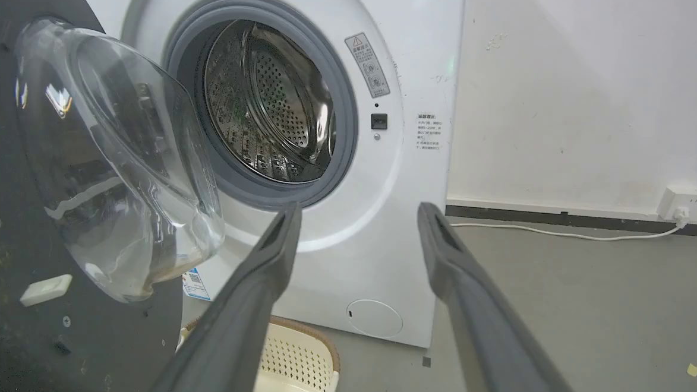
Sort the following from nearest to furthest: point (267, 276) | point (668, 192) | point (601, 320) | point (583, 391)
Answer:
point (267, 276), point (583, 391), point (601, 320), point (668, 192)

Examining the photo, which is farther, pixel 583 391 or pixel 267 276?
pixel 583 391

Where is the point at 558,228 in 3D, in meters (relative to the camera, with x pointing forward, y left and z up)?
(0.892, -0.654, -0.103)

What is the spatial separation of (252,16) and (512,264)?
82.8cm

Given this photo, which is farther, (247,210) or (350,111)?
(247,210)

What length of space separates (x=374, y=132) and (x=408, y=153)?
2.29 inches

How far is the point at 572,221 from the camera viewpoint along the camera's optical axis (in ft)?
2.898

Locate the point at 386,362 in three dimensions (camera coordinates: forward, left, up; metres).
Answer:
(0.594, -0.077, -0.340)

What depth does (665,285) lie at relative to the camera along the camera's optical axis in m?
0.679

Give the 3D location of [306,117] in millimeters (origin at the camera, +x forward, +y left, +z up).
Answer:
(827, 119, 222)

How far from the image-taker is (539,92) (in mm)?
757

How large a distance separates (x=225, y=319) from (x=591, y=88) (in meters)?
0.972

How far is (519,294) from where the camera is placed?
70.7 centimetres

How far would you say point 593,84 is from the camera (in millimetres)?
714

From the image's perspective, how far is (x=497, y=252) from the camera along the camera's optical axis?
83.9 cm

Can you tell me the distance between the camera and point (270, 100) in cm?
80.8

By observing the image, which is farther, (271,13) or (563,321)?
(563,321)

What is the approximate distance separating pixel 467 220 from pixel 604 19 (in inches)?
24.69

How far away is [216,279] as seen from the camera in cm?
66.3

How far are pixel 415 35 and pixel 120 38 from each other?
1.477 ft

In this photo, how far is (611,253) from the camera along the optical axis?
0.792m

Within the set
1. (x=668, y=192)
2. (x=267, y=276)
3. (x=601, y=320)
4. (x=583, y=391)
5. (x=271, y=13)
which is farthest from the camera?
(x=668, y=192)

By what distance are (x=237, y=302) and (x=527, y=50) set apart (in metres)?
0.900
